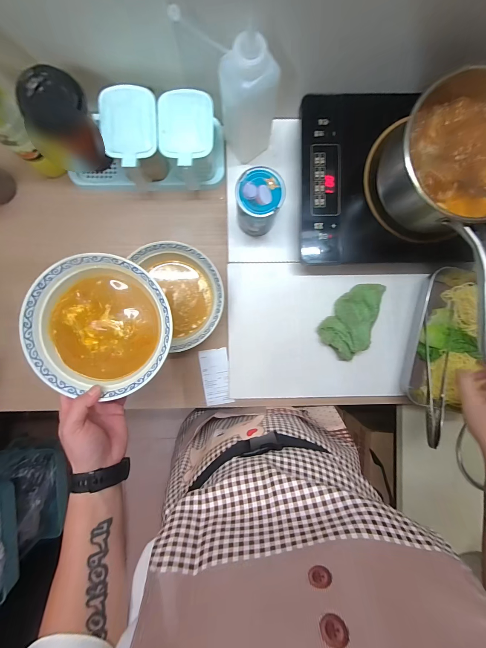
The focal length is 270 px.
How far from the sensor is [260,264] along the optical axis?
521 mm

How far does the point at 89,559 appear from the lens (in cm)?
30.7

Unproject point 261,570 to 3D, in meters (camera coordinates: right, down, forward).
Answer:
(0.016, 0.203, 0.221)

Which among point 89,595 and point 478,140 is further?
point 478,140

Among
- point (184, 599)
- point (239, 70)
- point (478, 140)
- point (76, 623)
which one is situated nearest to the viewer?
point (184, 599)

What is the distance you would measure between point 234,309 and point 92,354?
0.837 feet

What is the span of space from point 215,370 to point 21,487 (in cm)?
114.7

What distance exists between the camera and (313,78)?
44.2 centimetres

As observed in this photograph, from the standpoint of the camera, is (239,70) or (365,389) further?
(365,389)

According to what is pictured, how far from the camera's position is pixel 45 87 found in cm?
36.0

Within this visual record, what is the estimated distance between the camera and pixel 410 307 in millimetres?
517

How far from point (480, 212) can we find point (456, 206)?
3.3cm

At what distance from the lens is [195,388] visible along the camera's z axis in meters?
0.548

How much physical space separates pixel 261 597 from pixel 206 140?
1.782 ft

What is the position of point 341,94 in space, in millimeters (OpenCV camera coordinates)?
(164, -382, 448)

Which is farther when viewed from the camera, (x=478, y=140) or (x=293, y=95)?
(x=293, y=95)

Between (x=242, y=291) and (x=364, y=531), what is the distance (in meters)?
0.392

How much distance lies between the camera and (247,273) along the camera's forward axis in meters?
0.520

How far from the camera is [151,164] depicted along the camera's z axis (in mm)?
471

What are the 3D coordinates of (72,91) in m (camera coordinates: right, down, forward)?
(-0.234, -0.319, 0.370)

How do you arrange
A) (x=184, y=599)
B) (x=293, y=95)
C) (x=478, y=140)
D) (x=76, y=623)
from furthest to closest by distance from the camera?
(x=293, y=95) > (x=478, y=140) > (x=76, y=623) > (x=184, y=599)

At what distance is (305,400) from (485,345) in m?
0.309

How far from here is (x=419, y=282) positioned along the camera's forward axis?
51.2cm
